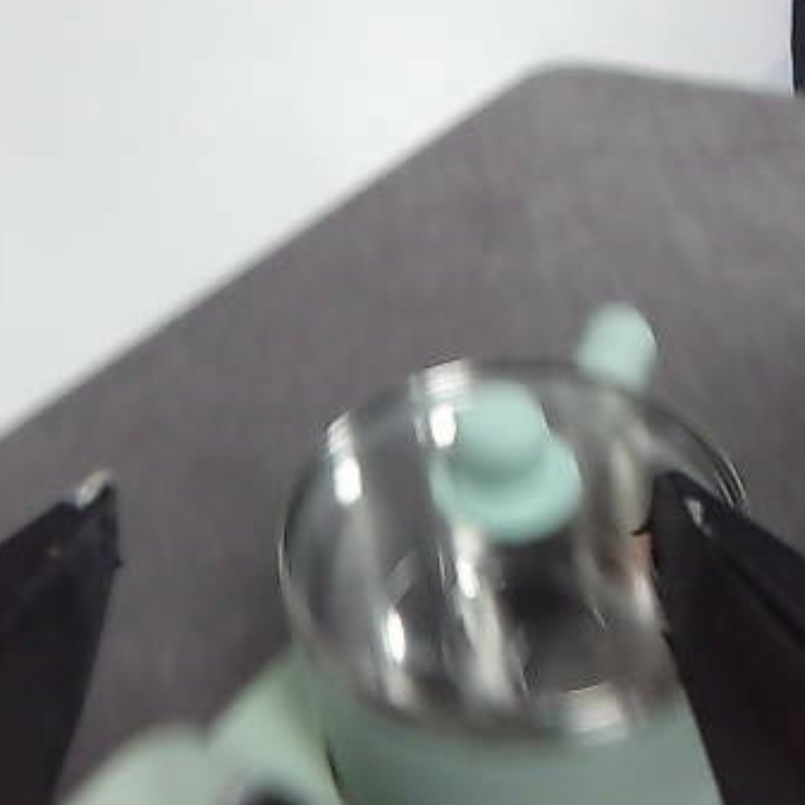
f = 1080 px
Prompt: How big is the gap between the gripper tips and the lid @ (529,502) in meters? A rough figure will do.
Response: 0.24 metres

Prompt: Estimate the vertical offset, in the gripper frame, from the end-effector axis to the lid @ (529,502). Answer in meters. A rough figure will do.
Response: down: 0.13 metres

